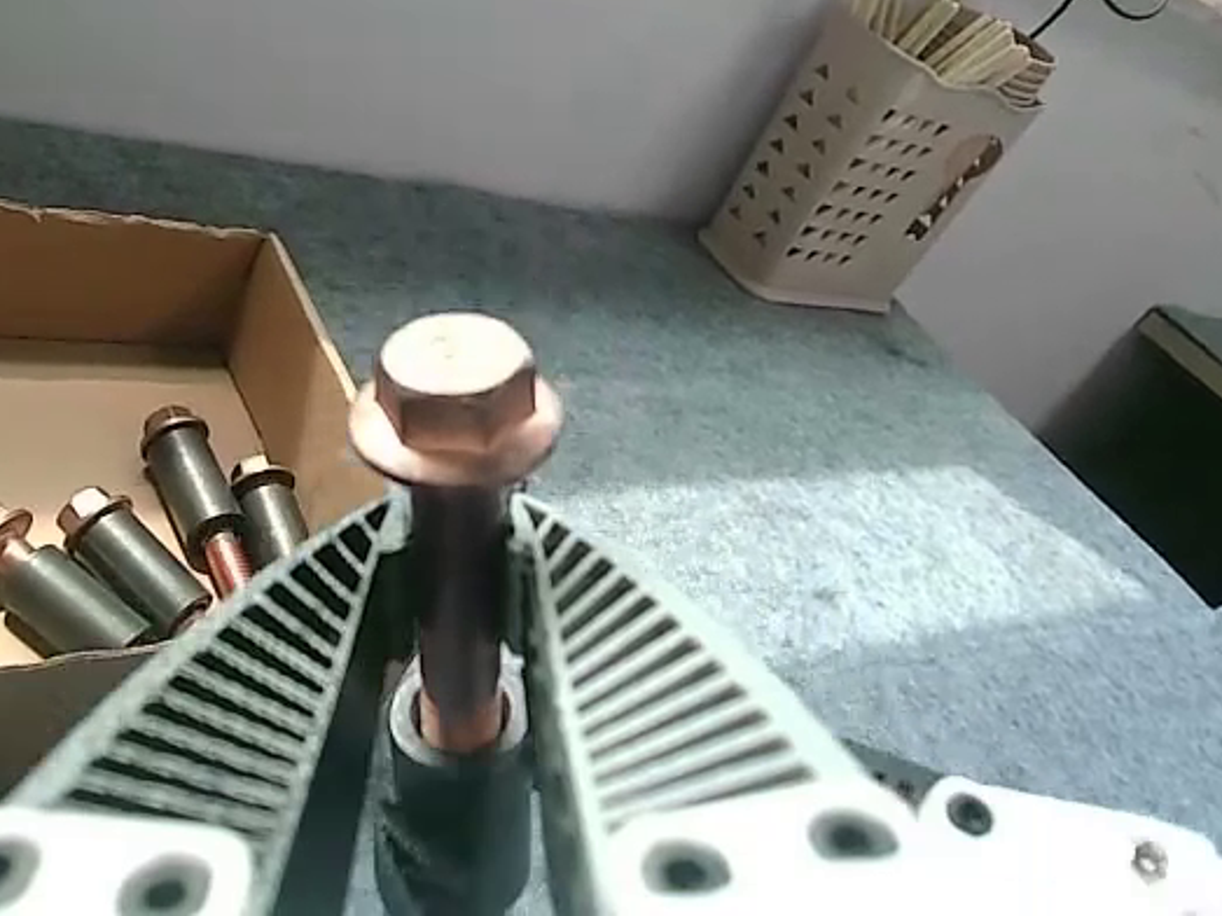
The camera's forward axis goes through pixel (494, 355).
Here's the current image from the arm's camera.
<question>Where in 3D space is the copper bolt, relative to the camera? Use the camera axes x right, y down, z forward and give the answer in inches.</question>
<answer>(-0.1, 0.2, 4.1)</answer>
